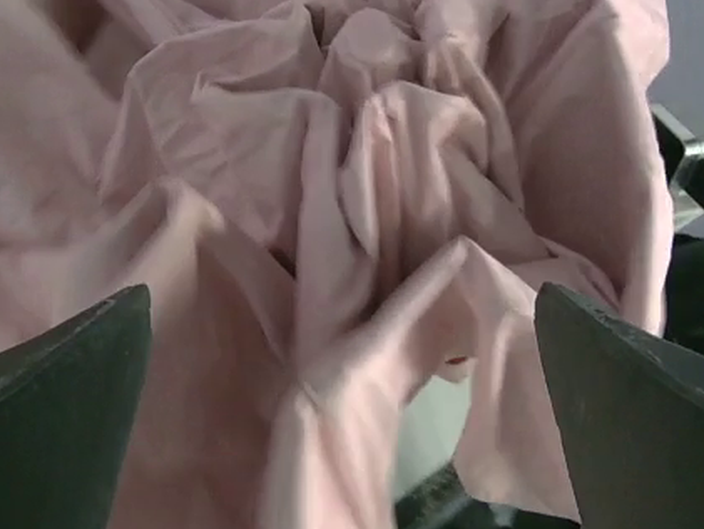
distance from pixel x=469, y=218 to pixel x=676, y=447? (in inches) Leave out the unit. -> 5.1
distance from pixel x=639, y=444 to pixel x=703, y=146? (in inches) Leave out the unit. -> 10.8
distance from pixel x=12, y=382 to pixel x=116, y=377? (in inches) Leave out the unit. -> 1.5
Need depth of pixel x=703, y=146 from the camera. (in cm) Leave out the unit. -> 32.3
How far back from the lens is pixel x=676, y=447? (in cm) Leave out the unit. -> 8.7
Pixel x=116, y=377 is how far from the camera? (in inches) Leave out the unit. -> 5.0
